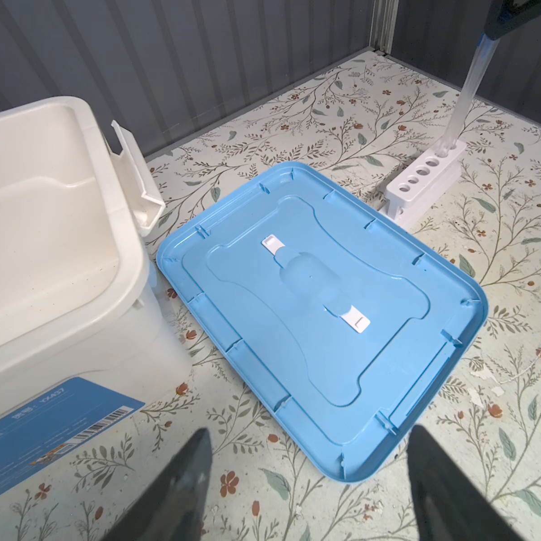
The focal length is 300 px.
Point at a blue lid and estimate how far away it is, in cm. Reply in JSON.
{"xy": [342, 318], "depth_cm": 32.9}
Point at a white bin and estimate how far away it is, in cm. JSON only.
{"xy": [15, 297], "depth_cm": 34.3}
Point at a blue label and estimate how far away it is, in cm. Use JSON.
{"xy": [35, 434], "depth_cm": 21.1}
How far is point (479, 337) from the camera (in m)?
0.320
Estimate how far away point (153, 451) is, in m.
0.272
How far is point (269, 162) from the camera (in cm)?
48.1
